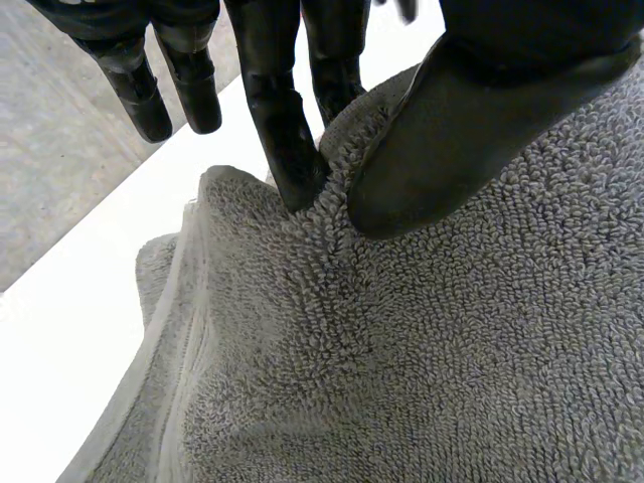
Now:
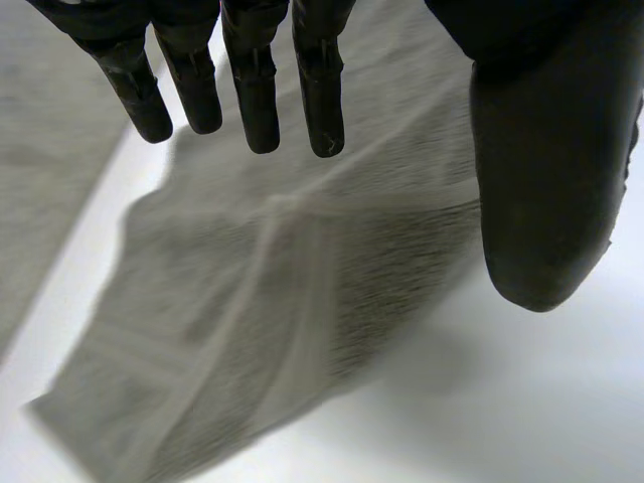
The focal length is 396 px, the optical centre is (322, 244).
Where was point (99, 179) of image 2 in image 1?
[164, 142]
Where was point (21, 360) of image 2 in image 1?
[43, 277]
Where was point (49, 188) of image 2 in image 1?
[120, 137]
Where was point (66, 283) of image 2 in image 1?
[103, 226]
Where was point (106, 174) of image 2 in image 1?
[171, 140]
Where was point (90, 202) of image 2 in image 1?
[148, 160]
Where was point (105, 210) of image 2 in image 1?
[157, 175]
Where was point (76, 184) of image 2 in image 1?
[144, 140]
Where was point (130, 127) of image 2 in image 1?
hidden
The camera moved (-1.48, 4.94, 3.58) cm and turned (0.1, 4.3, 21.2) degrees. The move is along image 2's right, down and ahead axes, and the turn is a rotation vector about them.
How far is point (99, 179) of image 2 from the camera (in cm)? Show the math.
Match in image 1: (164, 142)
Lens distortion: small
Without the rotation = (164, 142) rotated by (-0.1, -4.3, -21.2) degrees = (102, 211)
Disparity in y = 211 - 179 = 32 px
Pixels from centre = 211 - 244 = -33 px
Depth = (focal length · move down - pixels from centre · move ahead) / disparity = (396 · 4.94 - (-33) · 3.58) / 32 = (1956.24 - (-118.14)) / 32 = 2074.38 / 32 = 64.8 cm
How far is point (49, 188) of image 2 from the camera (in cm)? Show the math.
Match in image 1: (120, 137)
Lens distortion: small
Without the rotation = (120, 137) rotated by (-0.1, -4.3, -21.2) degrees = (55, 222)
Disparity in y = 222 - 188 = 34 px
Pixels from centre = 222 - 244 = -22 px
Depth = (focal length · move down - pixels from centre · move ahead) / disparity = (396 · 4.94 - (-22) · 3.58) / 34 = (1956.24 - (-78.76)) / 34 = 2035 / 34 = 59.9 cm
